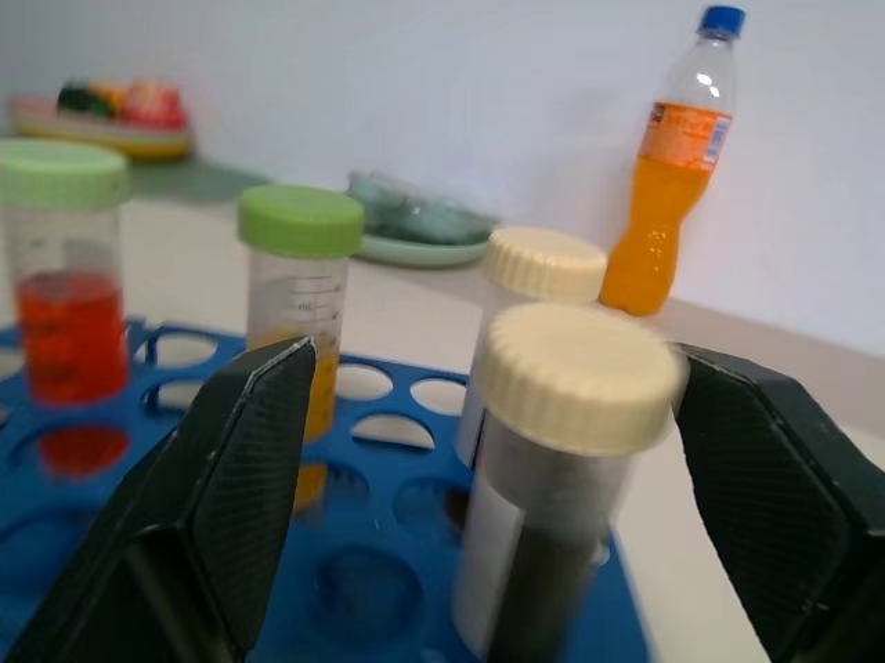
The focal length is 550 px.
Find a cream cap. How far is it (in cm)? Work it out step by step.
Position in the image: (575, 379)
Endpoints: (481, 355), (673, 402)
Apparent size = √((673 − 481)² + (402 − 355)²) = 198 px
Physical size ≈ 2.9 cm
Distance = focal length × physical size ÷ apparent size = 550 × 2.9 ÷ 198 = 8.1 cm
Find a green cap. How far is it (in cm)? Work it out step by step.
Position in the image: (296, 221)
Endpoints: (239, 221), (362, 221)
Apparent size = 362 − 239 = 123 px
Physical size ≈ 3.1 cm
Distance = focal length × physical size ÷ apparent size = 550 × 3.1 ÷ 123 = 13.9 cm
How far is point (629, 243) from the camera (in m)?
0.482
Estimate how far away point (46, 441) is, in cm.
15.3
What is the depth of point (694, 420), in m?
0.087
